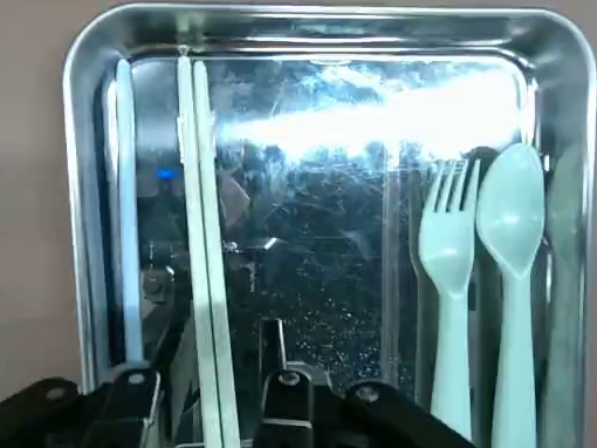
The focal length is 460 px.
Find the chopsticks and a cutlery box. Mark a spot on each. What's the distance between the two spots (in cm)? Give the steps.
Chopsticks: pixel (204, 212), depth ≈ 17.5 cm
Cutlery box: pixel (330, 31), depth ≈ 17.9 cm
Offset across the image ≈ 8.7 cm
Depth offset = 17.9 - 17.5 = 0.4 cm
Distance = sqrt(offset across the image^2 + depth offset^2) = sqrt(8.7^2 + 0.4^2) = 8.7 cm
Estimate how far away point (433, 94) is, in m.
0.19
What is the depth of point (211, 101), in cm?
18.0
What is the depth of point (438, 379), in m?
0.20
